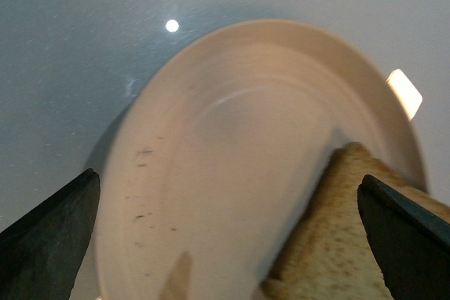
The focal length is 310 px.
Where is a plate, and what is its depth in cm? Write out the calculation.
Pixel: (214, 160)
Edge pixels: (165, 64), (281, 247)
Size in the image = sqrt((281 - 165)^2 + (247 - 64)^2) = 217 px
Physical size ≈ 12.9 cm
Distance = focal length * physical size / size in the image = 310 * 12.9 / 217 = 18.4 cm
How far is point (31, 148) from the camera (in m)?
0.164
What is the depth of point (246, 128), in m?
0.195
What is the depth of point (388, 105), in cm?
20.9
